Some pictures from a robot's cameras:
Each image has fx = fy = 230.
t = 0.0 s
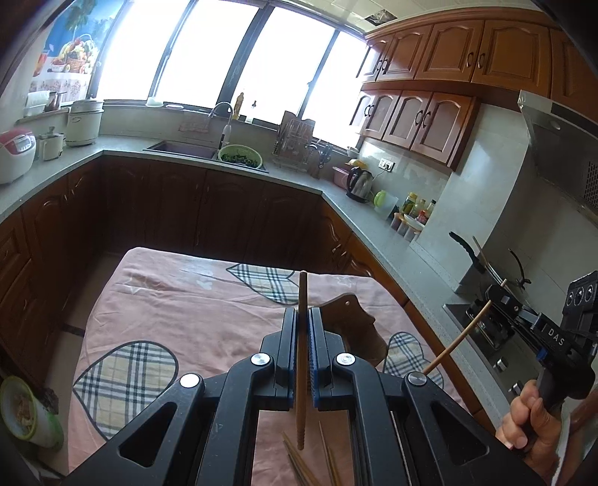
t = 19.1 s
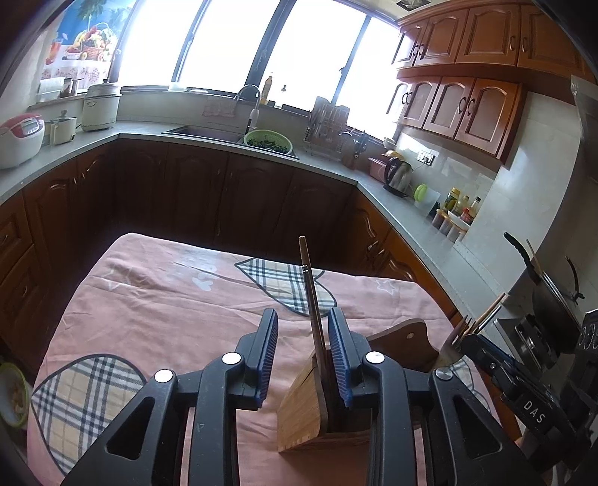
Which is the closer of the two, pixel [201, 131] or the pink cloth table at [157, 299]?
The pink cloth table at [157, 299]
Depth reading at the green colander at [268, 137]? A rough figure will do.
~51 inches
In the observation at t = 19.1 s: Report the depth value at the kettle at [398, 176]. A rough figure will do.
~54 inches
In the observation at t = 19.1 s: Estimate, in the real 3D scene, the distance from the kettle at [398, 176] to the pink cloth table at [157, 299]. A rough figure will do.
~58 inches
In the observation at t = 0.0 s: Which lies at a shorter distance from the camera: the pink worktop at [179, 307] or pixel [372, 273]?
The pink worktop at [179, 307]
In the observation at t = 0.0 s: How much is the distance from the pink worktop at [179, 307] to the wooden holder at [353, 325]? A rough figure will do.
~12 inches
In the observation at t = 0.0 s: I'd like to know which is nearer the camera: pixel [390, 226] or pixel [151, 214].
Pixel [151, 214]
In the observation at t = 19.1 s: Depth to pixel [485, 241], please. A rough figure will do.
~31 inches
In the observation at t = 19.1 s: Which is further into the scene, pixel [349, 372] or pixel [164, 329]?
Pixel [164, 329]
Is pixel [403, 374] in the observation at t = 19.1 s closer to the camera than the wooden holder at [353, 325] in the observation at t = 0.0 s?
Yes
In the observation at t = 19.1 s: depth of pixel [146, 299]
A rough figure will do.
~11 inches
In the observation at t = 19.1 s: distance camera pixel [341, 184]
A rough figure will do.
~48 inches
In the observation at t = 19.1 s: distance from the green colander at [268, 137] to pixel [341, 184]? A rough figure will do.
~21 inches
